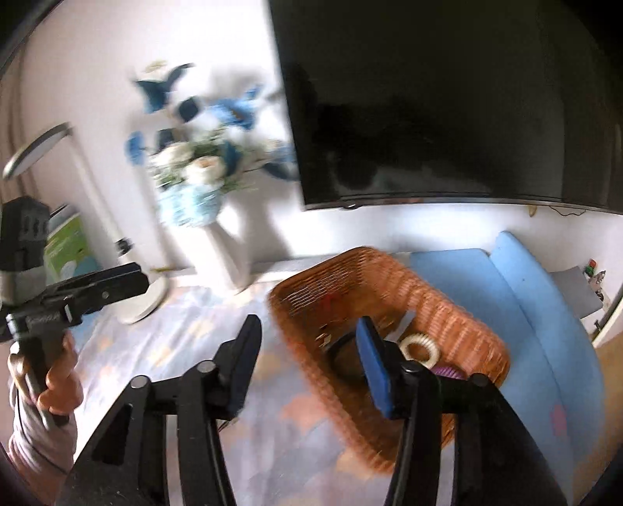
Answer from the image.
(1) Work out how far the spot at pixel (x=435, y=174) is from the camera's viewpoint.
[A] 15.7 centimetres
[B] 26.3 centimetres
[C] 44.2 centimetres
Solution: B
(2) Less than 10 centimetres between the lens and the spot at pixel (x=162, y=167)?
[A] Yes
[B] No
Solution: B
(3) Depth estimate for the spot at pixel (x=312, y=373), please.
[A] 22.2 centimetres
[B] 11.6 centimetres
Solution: A
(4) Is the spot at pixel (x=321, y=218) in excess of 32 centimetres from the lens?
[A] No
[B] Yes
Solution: B
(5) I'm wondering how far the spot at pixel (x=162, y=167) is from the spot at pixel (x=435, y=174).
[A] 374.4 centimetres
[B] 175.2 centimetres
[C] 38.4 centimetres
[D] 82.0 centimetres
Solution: C
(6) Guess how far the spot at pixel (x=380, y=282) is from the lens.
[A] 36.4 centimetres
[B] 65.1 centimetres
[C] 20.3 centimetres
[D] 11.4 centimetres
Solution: A
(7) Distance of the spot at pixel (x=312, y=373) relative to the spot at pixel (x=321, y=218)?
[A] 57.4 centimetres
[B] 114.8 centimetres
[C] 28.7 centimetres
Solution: C
